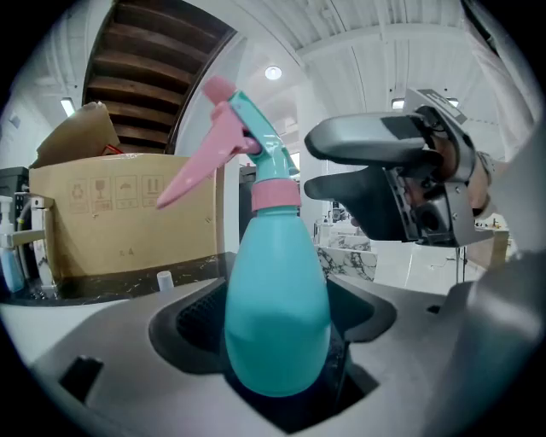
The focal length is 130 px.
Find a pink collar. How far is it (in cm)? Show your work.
Location: (275, 195)
Opposite edges: (272, 179), (276, 206)
Apparent size = √((276 − 272)² + (206 − 179)²) = 27 px
True size ≈ 1.5 cm
Depth = focal length × true size ÷ apparent size = 130 × 1.5 ÷ 27 = 7.2 cm
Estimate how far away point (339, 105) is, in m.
1.687
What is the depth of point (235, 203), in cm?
66.8
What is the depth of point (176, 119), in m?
1.104
